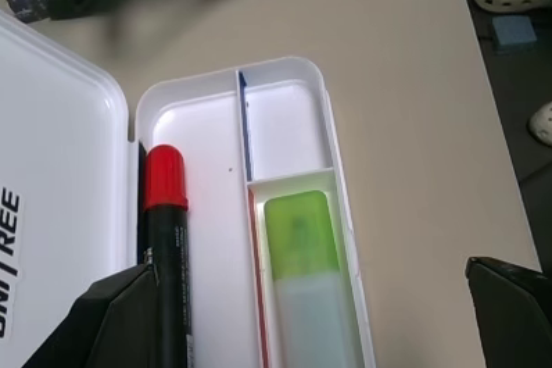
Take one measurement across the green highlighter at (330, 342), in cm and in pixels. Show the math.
Real size ≈ 2.7 cm
Edge pixels: (284, 348), (356, 340)
Size in the image = √((356 − 284)² + (348 − 340)²) = 72 px
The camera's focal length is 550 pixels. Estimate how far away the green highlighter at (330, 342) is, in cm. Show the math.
Depth = focal length × real size / size in the image = 550 × 2.7 / 72 = 20.6 cm
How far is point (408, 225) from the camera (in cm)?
22.2
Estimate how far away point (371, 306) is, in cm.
21.1
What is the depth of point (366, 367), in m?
0.199
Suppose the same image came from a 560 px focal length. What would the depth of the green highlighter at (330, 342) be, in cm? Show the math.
Depth = focal length × real size / size in the image = 560 × 2.7 / 72 = 21.0 cm
